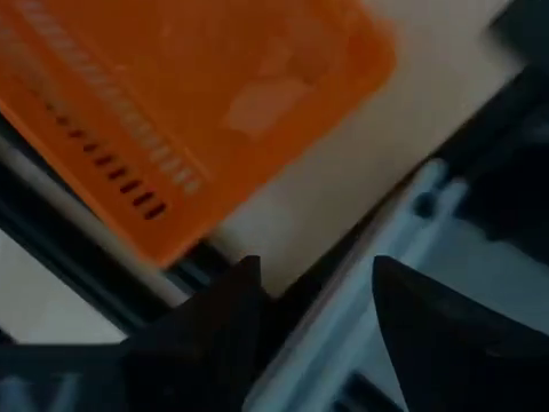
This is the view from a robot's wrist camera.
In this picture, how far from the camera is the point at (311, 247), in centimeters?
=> 19.2 centimeters.
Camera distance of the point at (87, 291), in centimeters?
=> 21.8 centimeters.
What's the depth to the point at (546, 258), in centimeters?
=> 16.7 centimeters.
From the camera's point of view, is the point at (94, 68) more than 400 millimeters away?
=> Nope.
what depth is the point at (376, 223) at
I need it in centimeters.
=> 17.0 centimeters.
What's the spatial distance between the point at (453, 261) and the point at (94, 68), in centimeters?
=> 19.6 centimeters.
